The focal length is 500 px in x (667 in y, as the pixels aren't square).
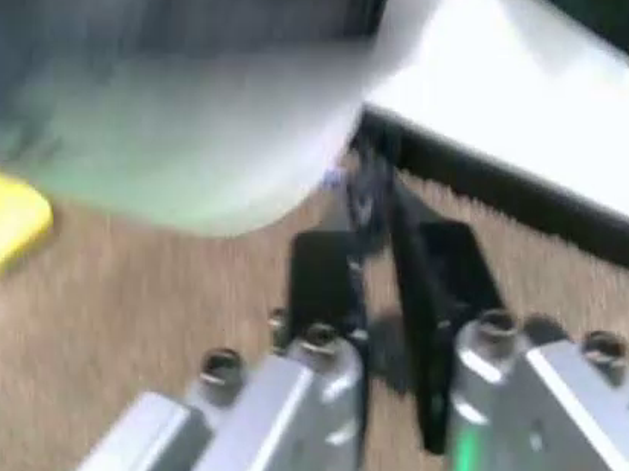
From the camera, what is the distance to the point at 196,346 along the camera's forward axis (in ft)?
1.498

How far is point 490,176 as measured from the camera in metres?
0.623

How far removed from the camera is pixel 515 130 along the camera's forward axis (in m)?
0.588

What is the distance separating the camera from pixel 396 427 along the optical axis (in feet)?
1.461
